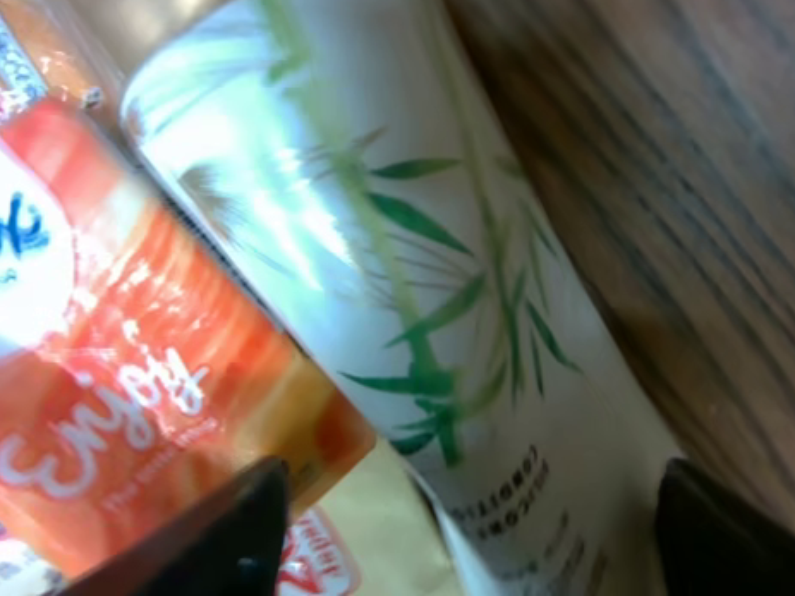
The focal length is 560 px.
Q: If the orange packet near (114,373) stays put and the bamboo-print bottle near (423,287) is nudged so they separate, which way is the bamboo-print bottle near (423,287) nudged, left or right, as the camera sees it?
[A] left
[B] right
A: [B]
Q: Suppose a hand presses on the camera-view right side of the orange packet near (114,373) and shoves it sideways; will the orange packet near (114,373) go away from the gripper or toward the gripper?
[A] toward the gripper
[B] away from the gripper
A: [B]
